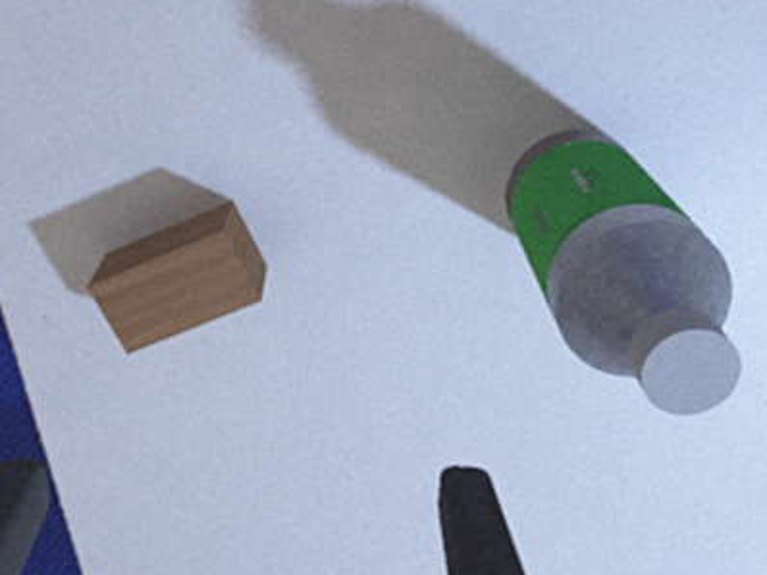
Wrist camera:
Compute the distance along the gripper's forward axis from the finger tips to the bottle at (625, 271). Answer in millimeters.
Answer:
162 mm
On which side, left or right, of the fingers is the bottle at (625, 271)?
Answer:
Right
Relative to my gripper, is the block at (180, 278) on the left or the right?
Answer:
Left
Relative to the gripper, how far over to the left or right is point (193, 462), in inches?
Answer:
2.4 in left
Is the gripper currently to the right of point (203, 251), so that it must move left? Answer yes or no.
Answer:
Yes
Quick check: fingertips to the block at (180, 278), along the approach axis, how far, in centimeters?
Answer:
24.4 cm
